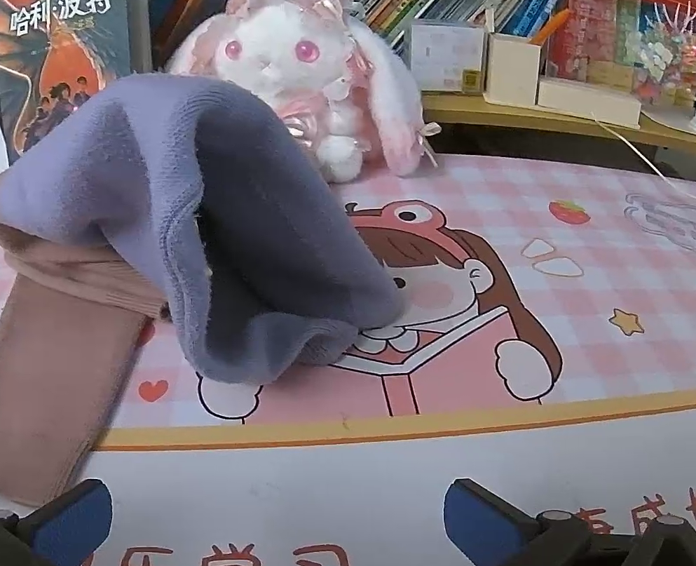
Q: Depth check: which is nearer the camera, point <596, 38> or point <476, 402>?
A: The nearer one is point <476, 402>.
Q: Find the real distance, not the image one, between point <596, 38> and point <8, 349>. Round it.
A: ~25 inches
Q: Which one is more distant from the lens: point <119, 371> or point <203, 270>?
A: point <119, 371>
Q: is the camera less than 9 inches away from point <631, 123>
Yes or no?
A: no
